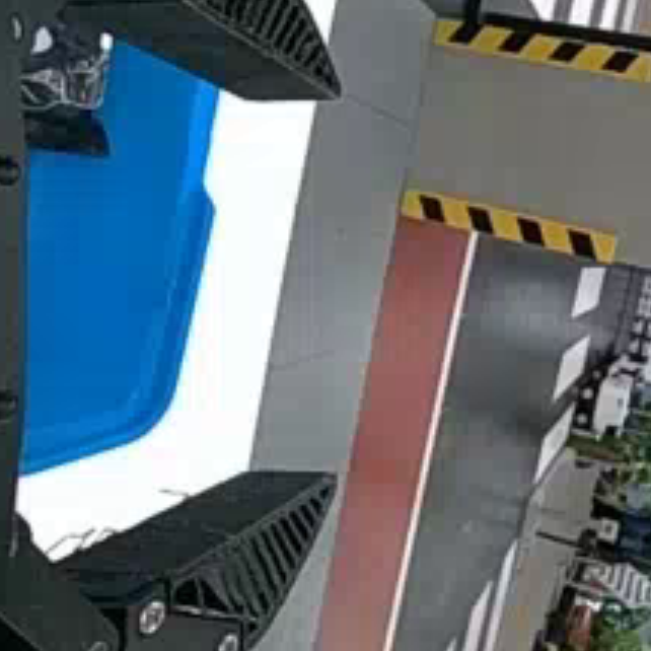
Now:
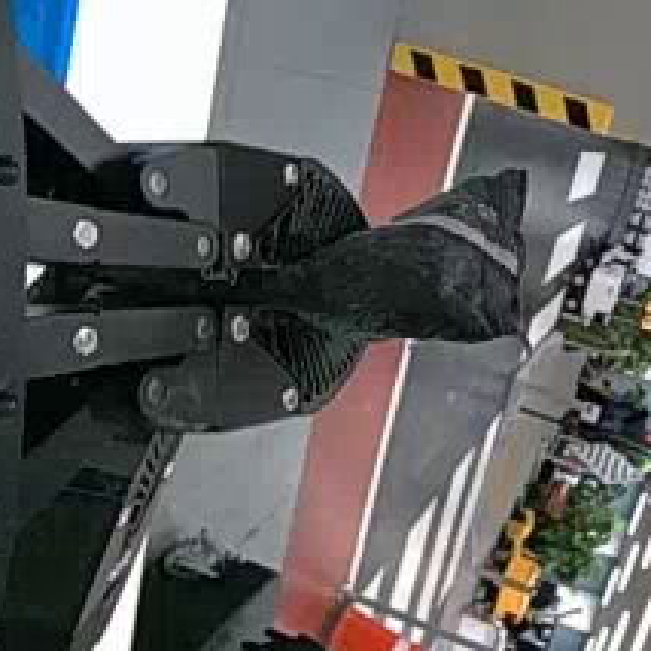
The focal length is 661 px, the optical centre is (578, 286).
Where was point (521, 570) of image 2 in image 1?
out of view
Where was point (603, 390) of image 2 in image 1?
[620, 506]
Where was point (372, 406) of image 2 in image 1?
[387, 546]
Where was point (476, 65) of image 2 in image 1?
[482, 205]
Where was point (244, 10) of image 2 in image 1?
hidden
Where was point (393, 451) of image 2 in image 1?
[409, 593]
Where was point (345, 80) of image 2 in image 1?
[359, 229]
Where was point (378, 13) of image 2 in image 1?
[389, 165]
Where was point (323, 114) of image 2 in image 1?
[340, 262]
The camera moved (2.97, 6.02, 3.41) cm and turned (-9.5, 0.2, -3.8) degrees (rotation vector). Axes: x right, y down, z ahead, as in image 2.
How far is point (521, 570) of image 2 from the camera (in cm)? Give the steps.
In image 1: out of view, so can't triangulate
Estimated depth ≈ 980.3 cm
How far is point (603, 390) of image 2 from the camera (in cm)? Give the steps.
In image 1: (620, 506)
Lens distortion: small
With the camera's turn undone = (620, 506) rotated by (9.5, -0.2, 3.8) degrees = (606, 392)
Parallax in x = 606 - 603 = 3 px, too small to triangulate
Estimated depth ≈ 1232.2 cm
